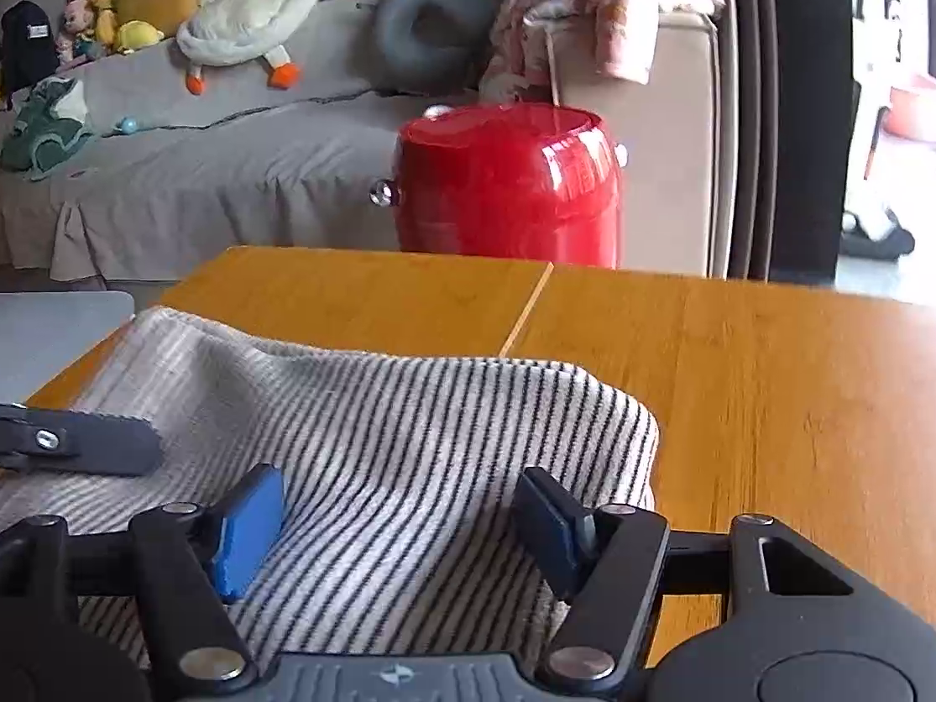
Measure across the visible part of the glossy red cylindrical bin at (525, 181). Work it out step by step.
Physical size ~ 23.7 cm
Edges: (395, 171), (621, 189)
Apparent size = sqrt((621 - 395)**2 + (189 - 171)**2) = 227 px
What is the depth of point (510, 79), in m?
0.913
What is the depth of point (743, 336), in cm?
28.9
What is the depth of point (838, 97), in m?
1.018
